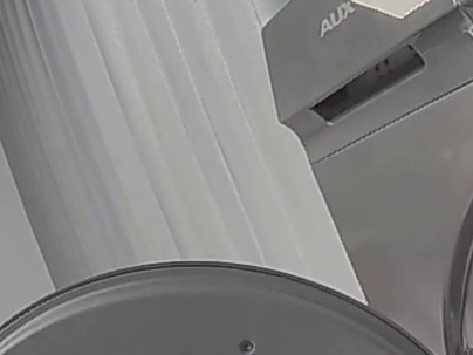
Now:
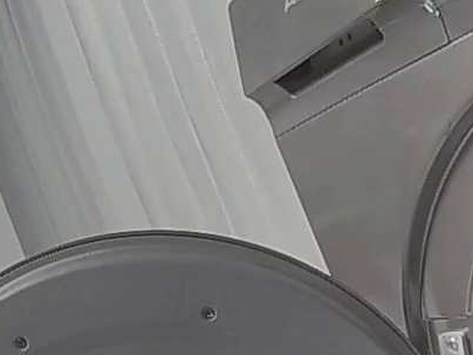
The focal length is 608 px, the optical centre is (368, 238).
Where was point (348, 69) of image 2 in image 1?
[387, 96]
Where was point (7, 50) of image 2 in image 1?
[34, 76]
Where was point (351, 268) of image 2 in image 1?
[390, 299]
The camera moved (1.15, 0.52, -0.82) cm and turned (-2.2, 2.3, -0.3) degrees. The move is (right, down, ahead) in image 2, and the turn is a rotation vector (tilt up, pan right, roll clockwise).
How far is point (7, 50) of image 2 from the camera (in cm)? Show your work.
Same point in image 1: (34, 76)
Lens distortion: too large to triangulate
Depth: about 305.5 cm
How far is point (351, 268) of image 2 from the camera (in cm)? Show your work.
Same point in image 1: (390, 299)
Lens distortion: small
With the camera's turn undone = (390, 299) rotated by (2.2, -2.3, 0.3) degrees = (365, 276)
Parallax in x = 365 - 351 = 14 px
Pixels from centre = 365 - 368 = -3 px
Depth = (focal length * move right - pixels from centre * move ahead) / parallax = (608 * 1.15 - (-3) * (-0.82)) / 14 = (699.2 - 2.46) / 14 = 696.74 / 14 = 49.8 cm
